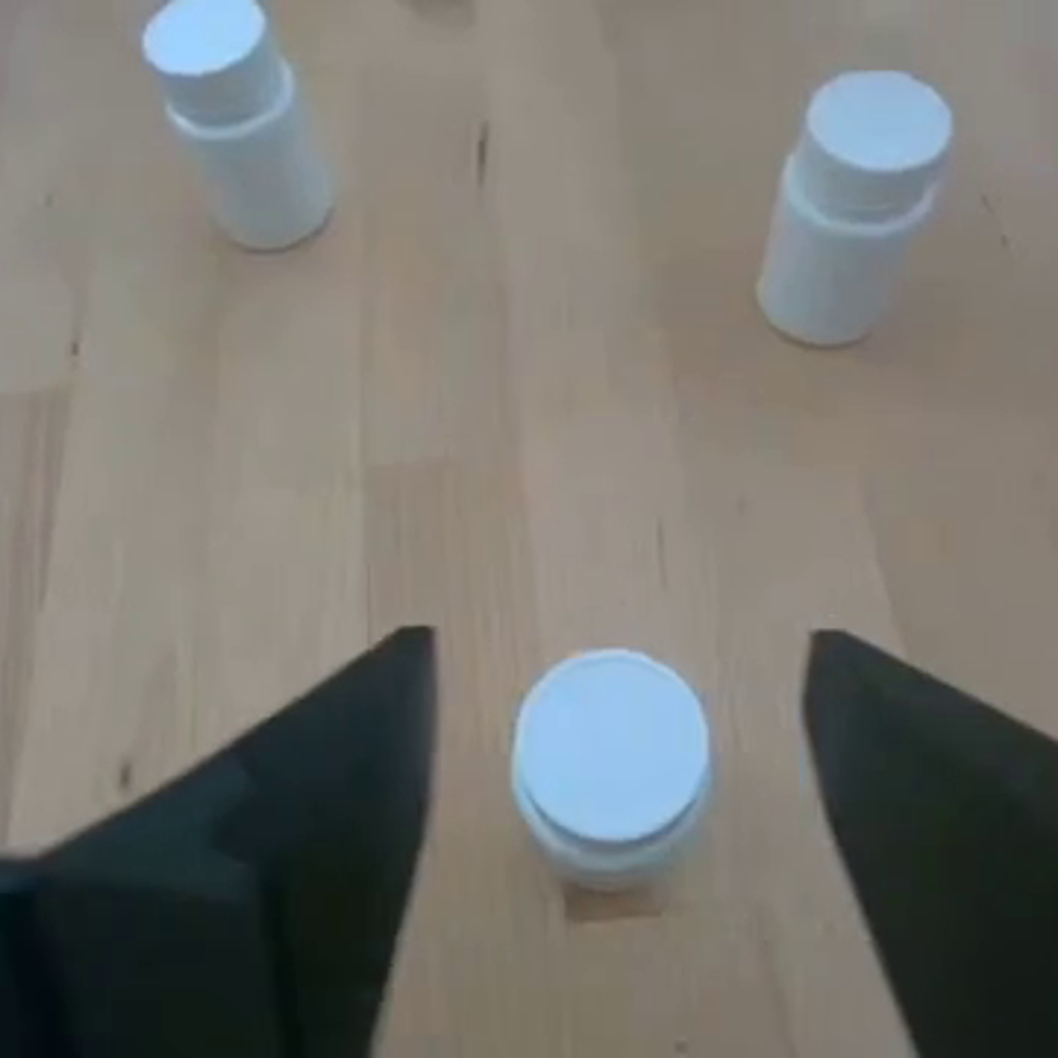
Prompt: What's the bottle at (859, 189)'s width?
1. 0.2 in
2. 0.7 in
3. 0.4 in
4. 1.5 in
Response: 4

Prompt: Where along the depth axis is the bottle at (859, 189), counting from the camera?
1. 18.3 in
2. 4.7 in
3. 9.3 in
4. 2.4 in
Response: 3

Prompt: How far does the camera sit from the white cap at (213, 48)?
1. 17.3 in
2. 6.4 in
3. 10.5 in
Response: 3

